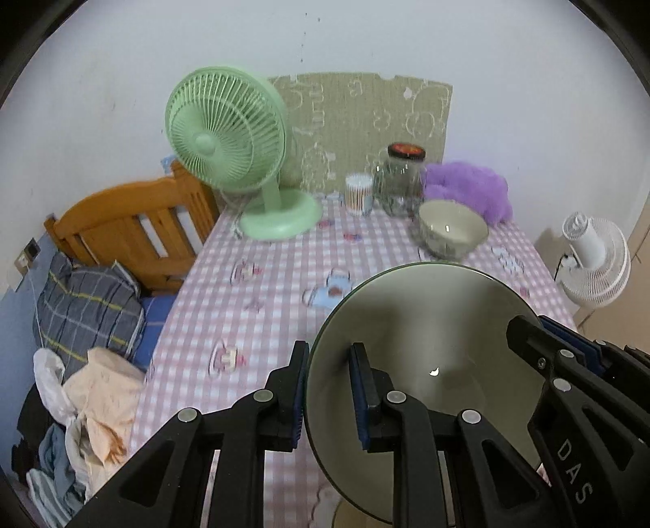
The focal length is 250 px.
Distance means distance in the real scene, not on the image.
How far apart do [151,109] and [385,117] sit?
53.9 cm

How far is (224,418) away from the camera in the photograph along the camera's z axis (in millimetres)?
69

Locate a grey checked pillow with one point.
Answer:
(85, 305)

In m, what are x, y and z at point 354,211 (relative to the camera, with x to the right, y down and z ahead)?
(0.055, -0.145, 0.487)

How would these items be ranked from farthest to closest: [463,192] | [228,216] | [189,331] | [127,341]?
[127,341], [228,216], [463,192], [189,331]

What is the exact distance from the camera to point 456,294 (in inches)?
5.00

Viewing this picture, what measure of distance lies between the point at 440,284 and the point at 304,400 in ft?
0.304

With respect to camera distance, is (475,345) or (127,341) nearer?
(475,345)

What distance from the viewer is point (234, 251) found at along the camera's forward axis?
43.9 centimetres

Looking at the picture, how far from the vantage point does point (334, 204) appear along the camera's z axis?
1.721ft

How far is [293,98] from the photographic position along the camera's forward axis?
1.305 feet

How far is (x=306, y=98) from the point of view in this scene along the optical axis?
397 millimetres

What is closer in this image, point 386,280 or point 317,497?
point 386,280

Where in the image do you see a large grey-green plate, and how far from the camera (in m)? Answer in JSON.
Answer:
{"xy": [430, 325], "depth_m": 0.136}

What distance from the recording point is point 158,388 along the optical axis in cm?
26.4

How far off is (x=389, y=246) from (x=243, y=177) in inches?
10.55

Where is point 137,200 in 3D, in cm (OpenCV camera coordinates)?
(-54.0, -23.8, 52.8)

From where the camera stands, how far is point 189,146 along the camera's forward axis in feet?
0.911

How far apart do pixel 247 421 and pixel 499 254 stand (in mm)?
505
